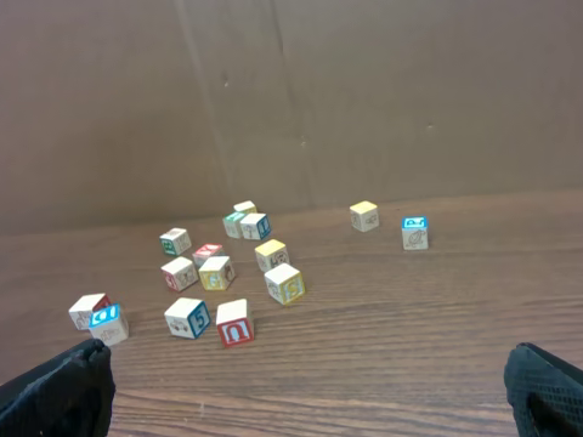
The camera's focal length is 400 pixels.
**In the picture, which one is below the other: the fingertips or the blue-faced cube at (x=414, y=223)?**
the fingertips

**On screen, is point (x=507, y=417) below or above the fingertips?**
below

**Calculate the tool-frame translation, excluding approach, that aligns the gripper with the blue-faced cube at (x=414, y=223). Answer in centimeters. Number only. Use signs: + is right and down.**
[11.5, 13.6]

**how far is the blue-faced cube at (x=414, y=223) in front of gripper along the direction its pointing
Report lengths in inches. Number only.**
14.3

